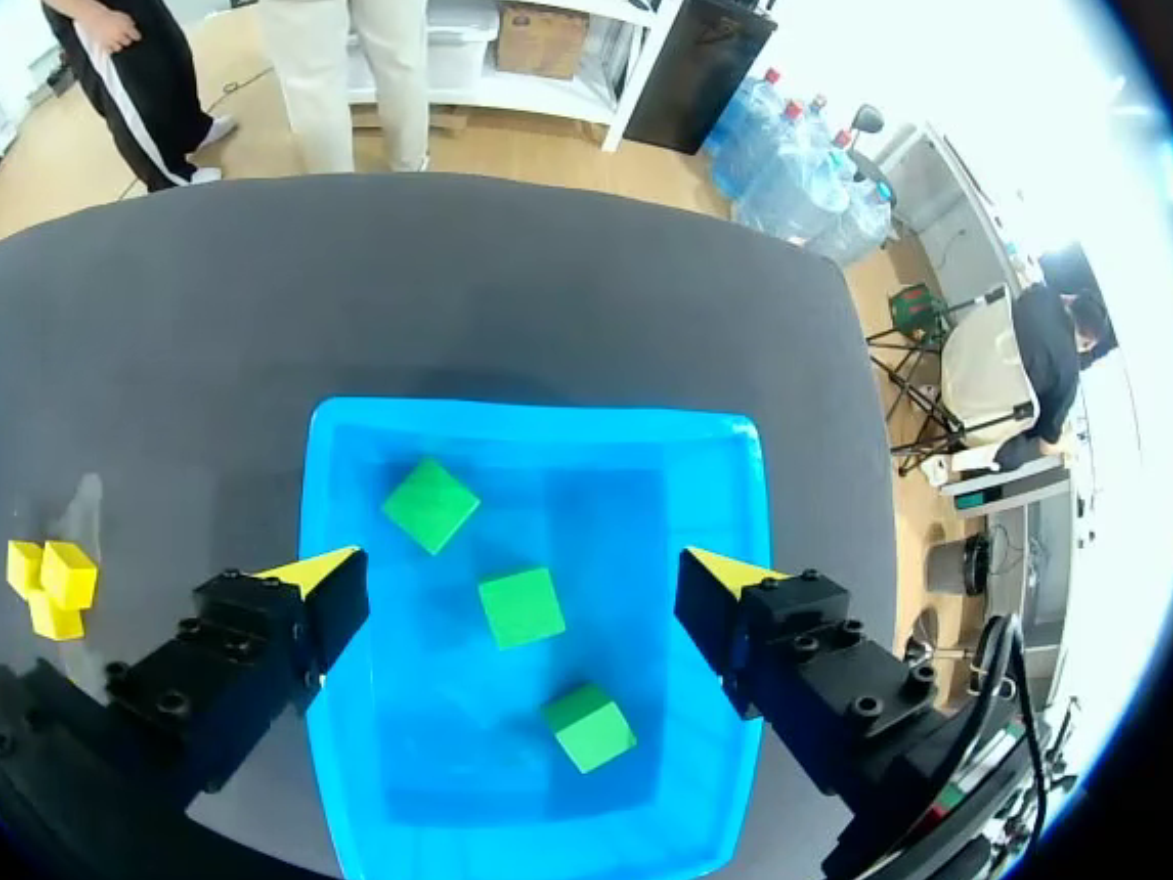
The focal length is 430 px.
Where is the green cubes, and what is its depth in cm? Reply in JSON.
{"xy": [430, 504], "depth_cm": 16.9}
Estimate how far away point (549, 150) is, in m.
1.212
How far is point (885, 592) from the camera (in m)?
0.232
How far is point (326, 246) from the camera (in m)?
0.226
